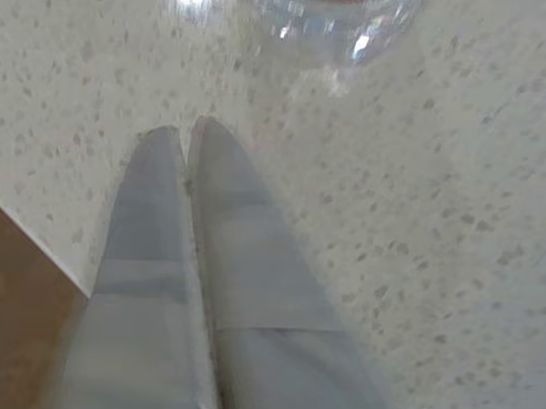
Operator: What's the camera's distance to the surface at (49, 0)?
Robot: 264 millimeters
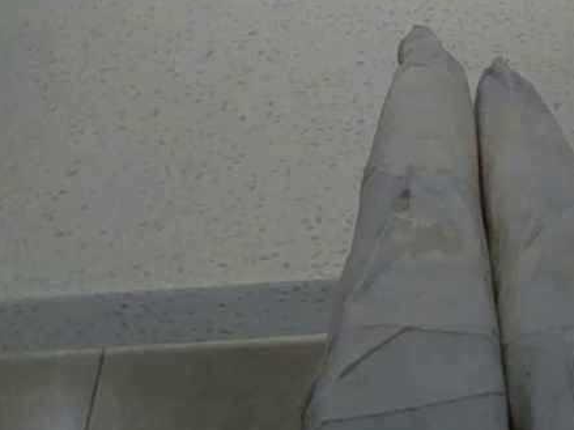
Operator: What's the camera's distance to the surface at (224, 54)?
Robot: 414 millimeters
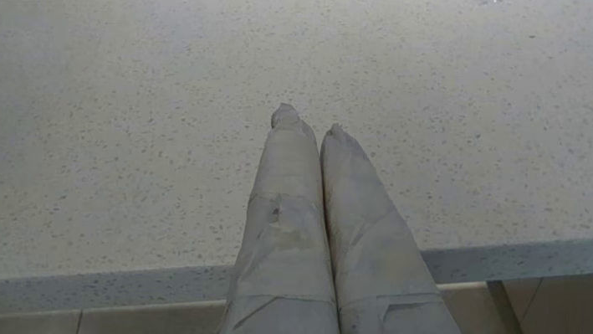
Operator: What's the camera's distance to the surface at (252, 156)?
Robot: 377 millimeters
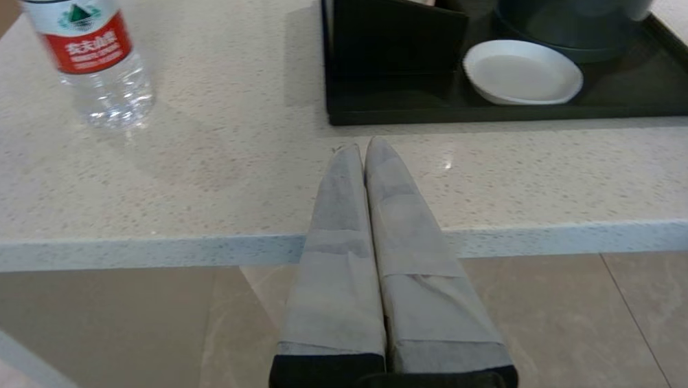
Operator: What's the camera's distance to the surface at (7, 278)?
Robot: 419 millimeters
